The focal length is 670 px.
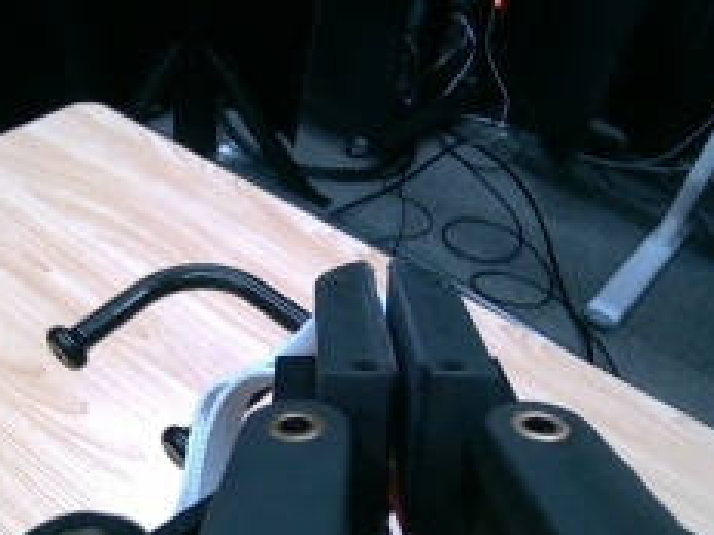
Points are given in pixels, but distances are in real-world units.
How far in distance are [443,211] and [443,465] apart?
1.607 metres

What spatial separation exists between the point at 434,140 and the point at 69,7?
0.995 metres

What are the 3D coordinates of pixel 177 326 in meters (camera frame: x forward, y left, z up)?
(0.437, 0.118, -0.039)

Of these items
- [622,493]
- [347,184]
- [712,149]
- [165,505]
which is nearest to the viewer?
[622,493]

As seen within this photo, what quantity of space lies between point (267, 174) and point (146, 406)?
1.313 m

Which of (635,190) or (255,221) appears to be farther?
(635,190)

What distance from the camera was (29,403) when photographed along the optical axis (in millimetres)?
379

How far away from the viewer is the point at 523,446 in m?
0.068

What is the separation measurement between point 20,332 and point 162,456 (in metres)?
0.137

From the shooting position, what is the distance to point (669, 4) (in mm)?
1738

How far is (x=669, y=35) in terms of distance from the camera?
5.803 ft

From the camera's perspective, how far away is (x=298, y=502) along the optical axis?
0.197ft

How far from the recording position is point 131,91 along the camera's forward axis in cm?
156.0

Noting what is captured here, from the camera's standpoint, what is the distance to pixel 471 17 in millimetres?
1838

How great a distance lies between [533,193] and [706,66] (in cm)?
51.3

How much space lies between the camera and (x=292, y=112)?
154.7cm

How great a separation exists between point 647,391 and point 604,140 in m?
0.911

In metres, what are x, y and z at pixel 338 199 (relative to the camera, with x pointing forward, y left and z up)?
(1.664, 0.048, 0.166)

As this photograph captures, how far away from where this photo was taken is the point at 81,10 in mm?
1368

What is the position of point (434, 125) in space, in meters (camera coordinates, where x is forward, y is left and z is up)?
(1.851, -0.207, 0.384)

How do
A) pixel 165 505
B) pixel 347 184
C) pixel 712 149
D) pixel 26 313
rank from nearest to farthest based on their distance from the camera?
1. pixel 165 505
2. pixel 26 313
3. pixel 712 149
4. pixel 347 184

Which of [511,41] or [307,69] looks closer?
[307,69]

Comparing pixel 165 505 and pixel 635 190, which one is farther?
pixel 635 190
